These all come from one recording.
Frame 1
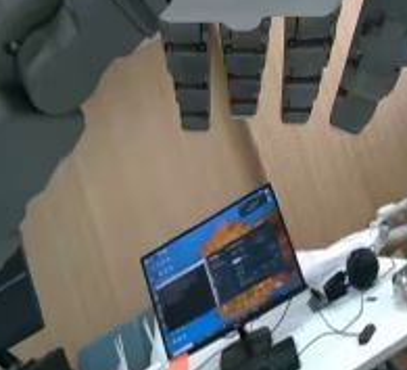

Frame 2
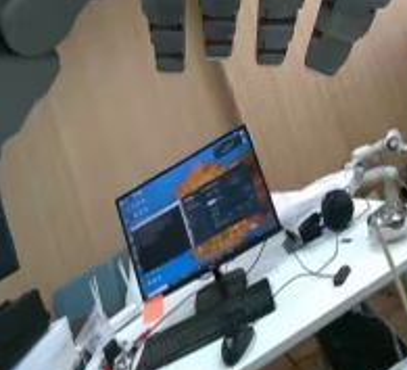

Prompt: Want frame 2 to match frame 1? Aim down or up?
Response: up

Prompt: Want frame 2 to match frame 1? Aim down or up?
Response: up

